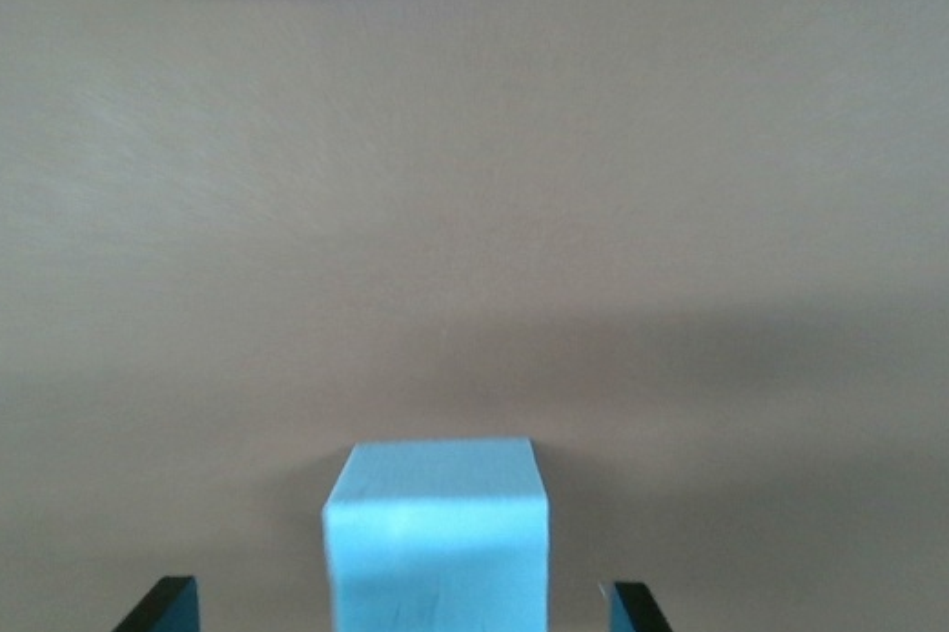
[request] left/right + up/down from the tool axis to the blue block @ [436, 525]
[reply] 6 millimeters to the right; 16 millimeters up
